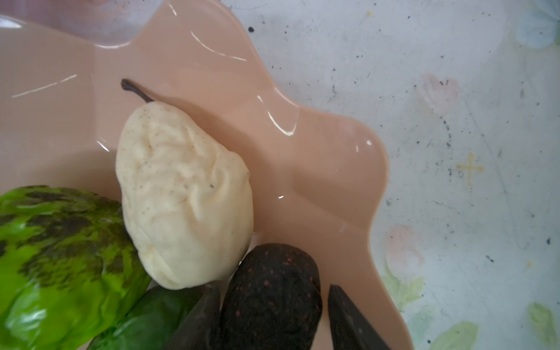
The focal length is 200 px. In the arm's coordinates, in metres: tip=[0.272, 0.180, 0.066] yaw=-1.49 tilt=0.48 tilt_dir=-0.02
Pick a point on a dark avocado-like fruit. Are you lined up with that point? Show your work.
Dark avocado-like fruit: at (273, 304)
Going straight down, the gripper lands at: (272, 298)
Gap right in the picture ≈ 0.000 m
Gap up in the picture ≈ 0.005 m, after correcting for the viewing angle (in raw pixels, the point is below the landing spot)
Picture right, in the arm's axes = (cos(yaw), sin(yaw)) = (cos(-1.49), sin(-1.49)) = (0.081, -0.997)
Picture up, in the arm's axes = (-sin(yaw), cos(yaw)) = (0.997, 0.081)
Move = gap right × picture right + gap up × picture up = 0.000 × (0.081, -0.997) + 0.005 × (0.997, 0.081) = (0.005, 0.000) m
New position = tip + move = (0.272, 0.180) + (0.005, 0.000) = (0.277, 0.180) m
Distance to move = √(0.005² + 0.000²) = 0.005 m
Lined up (within 0.02 m)? 0.005 < 0.02, so yes
